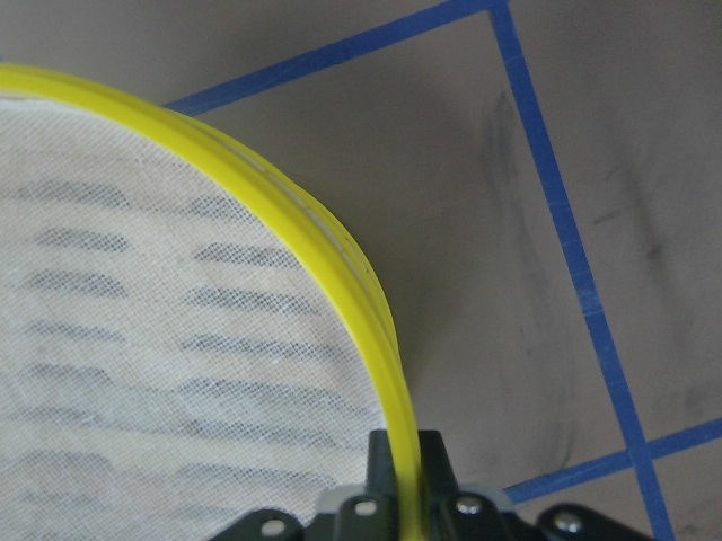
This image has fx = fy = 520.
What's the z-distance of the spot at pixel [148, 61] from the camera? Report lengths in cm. 25.3
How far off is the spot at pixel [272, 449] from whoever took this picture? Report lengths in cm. 16.1
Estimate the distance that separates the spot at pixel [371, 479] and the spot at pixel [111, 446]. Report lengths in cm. 9.1
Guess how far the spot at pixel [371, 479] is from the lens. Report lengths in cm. 12.8
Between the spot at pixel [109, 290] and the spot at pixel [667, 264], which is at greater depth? spot at pixel [667, 264]
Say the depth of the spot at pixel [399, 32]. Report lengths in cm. 25.0
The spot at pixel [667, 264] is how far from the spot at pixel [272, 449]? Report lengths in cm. 20.8
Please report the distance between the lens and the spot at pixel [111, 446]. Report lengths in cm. 16.6
